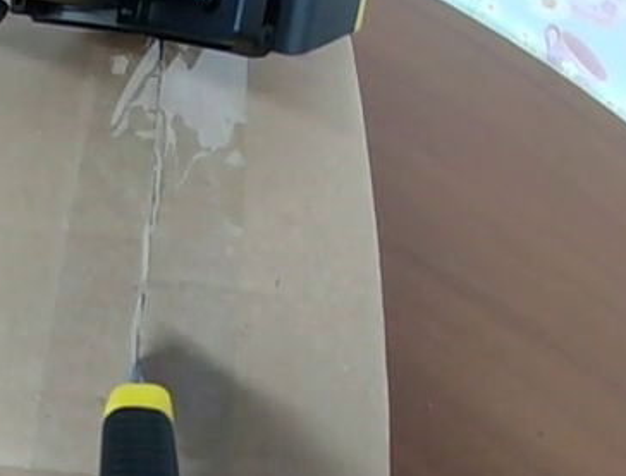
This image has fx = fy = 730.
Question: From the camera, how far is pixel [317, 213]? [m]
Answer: 0.204 m.

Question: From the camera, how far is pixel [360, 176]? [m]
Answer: 0.218 m.

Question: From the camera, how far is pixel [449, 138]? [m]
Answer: 0.486 m.

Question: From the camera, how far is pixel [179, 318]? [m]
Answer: 0.173 m.

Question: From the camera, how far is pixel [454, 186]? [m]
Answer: 0.462 m.

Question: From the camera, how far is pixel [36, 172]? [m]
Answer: 0.186 m.

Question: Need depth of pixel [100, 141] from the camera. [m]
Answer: 0.196 m.

